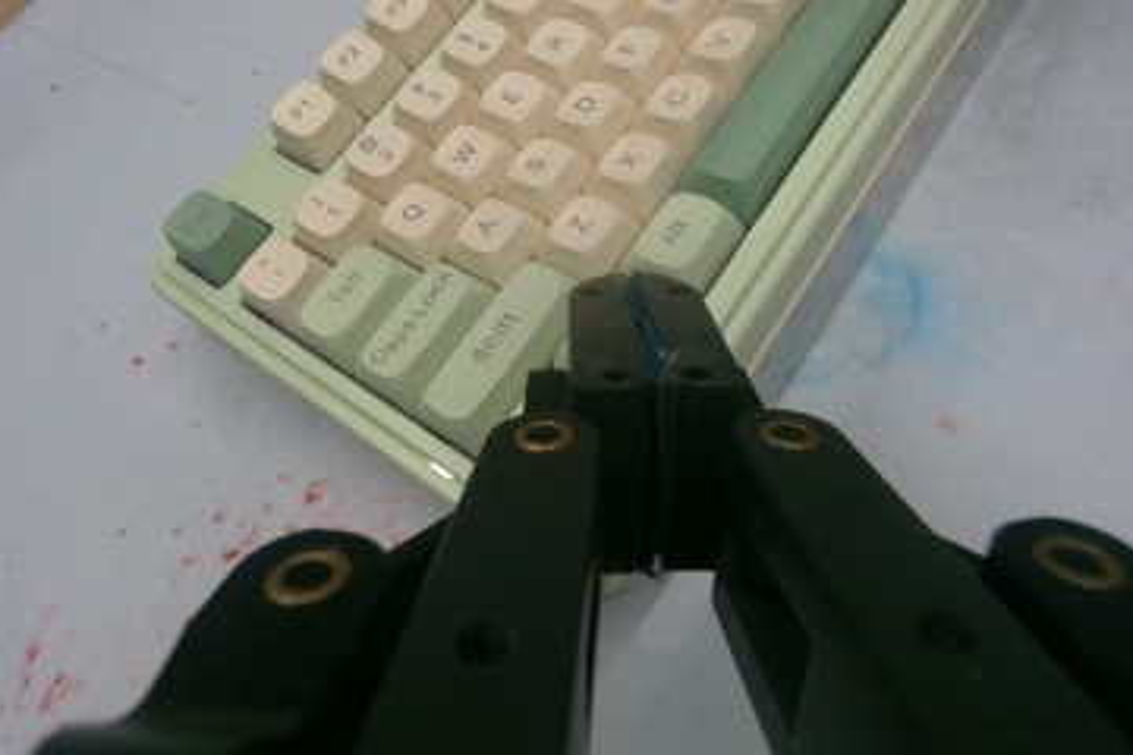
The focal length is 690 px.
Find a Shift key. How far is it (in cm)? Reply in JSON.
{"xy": [479, 347], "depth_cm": 13.6}
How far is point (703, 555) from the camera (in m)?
0.089
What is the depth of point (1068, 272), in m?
0.143
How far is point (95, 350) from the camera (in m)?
0.209
